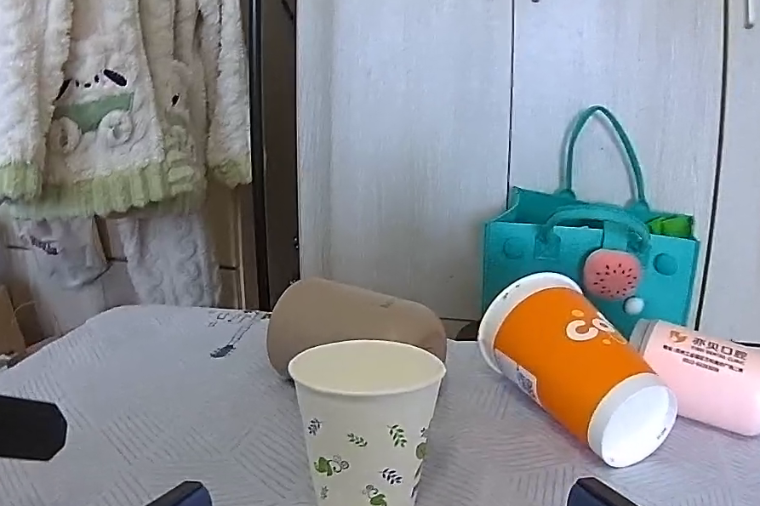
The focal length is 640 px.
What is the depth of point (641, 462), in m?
0.369
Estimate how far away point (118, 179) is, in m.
0.758
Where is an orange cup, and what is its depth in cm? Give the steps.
Location: (542, 334)
Edges: (545, 410), (614, 328)
Size in pixels = √((614 − 545)² + (410 − 328)²) = 107 px
Actual size ≈ 6.7 cm
Distance = focal length × actual size / size in pixels = 640 × 6.7 / 107 = 40.1 cm
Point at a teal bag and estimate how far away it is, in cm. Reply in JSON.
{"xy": [632, 258], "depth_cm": 77.6}
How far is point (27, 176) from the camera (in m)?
0.641
